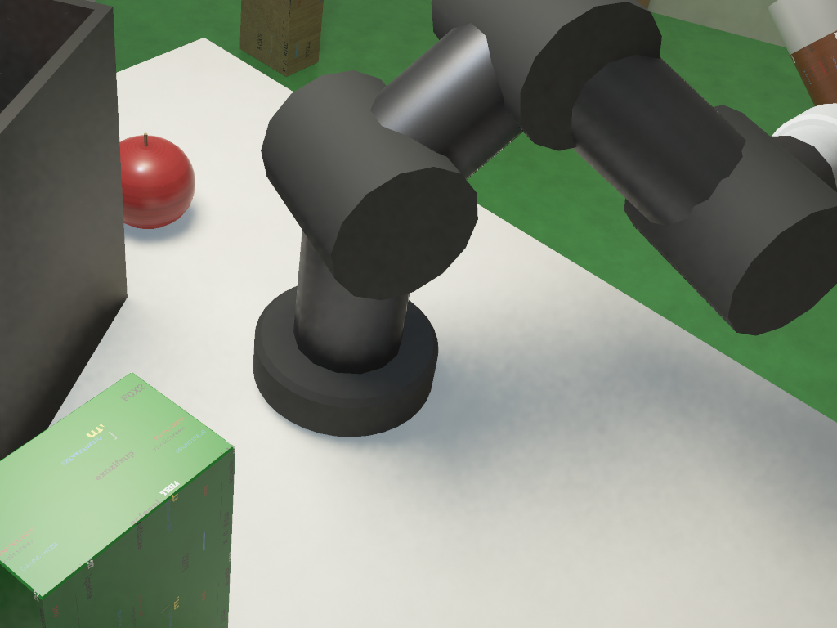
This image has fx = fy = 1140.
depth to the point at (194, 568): 50.7 centimetres
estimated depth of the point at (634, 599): 65.9 centimetres
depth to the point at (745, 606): 66.6 centimetres
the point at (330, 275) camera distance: 66.2 centimetres
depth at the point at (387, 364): 72.2 centimetres
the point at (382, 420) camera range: 71.2 centimetres
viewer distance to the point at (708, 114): 62.5 centimetres
